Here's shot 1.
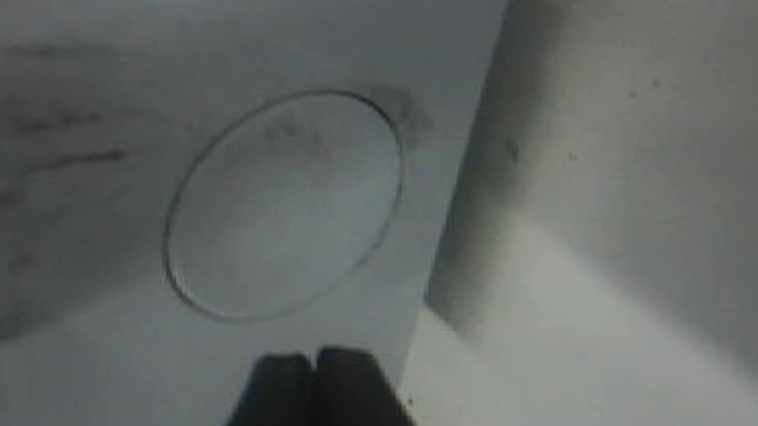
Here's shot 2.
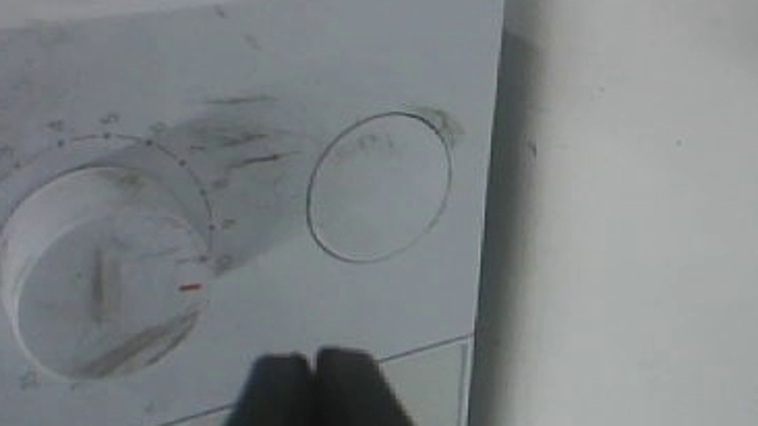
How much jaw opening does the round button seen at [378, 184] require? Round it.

4 centimeters.

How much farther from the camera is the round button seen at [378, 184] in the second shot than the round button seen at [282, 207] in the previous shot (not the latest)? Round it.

9 centimeters.

